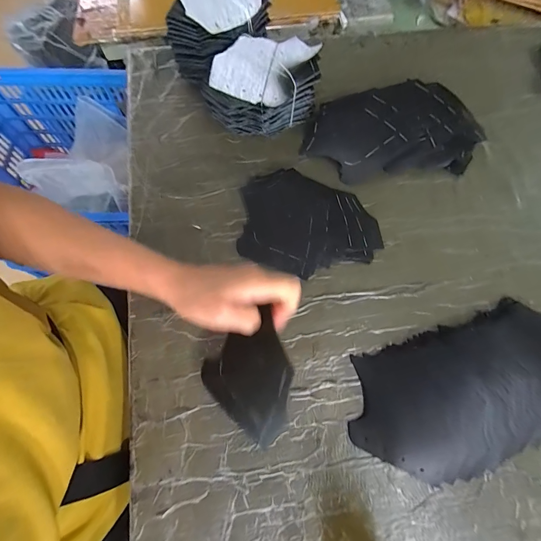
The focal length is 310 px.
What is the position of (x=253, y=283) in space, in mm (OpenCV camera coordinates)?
(-15, 12, 277)

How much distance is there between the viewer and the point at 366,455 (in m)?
0.34

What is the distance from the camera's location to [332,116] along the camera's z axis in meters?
0.45

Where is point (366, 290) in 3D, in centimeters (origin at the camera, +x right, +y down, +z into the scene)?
(12.4, 2.6, 39.9)

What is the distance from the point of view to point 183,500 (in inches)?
12.28

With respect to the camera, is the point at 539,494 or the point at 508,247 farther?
the point at 508,247

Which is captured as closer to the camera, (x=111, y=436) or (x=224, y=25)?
(x=111, y=436)

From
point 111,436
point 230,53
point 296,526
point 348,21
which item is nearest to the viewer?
point 296,526

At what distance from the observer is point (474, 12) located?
594mm

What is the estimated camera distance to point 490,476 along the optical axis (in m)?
0.33

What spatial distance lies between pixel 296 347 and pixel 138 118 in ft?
1.33

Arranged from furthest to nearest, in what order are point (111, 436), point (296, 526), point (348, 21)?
point (348, 21)
point (111, 436)
point (296, 526)

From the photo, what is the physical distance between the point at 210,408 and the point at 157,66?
514 mm

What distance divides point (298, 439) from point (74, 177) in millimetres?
670

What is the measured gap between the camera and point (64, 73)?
30.10 inches

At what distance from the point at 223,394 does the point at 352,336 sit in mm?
169

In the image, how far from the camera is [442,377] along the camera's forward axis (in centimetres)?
34.6

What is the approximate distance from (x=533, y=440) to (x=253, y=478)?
31.3 centimetres

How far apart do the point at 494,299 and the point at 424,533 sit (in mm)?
281

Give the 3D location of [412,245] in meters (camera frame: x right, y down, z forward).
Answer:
(0.194, -0.034, 0.425)

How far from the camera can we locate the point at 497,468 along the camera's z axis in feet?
1.10

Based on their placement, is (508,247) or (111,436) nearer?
(111,436)

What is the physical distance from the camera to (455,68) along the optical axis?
1.720 feet
